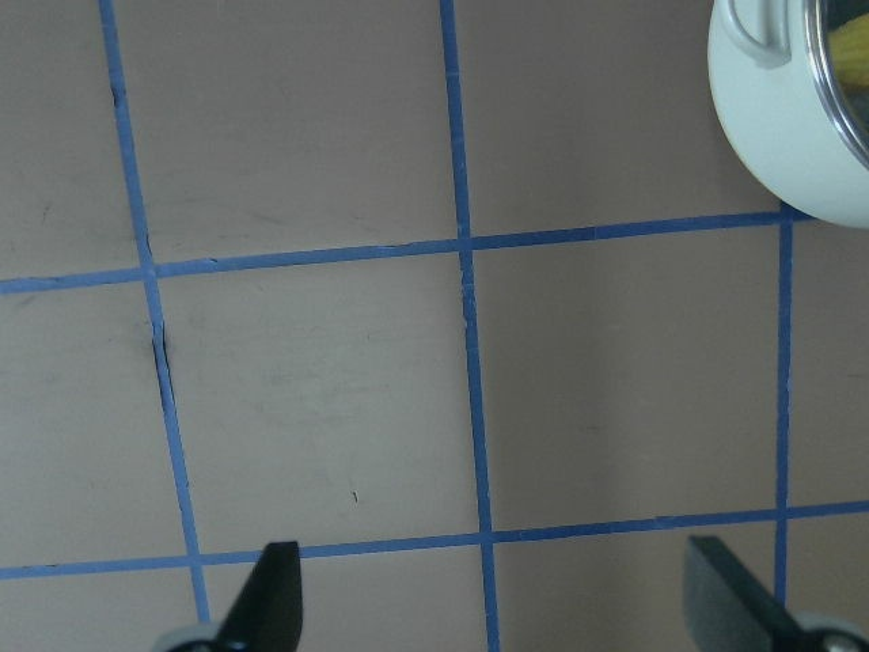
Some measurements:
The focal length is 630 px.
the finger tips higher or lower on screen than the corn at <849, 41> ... lower
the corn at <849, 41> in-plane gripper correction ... right 233 mm, up 205 mm
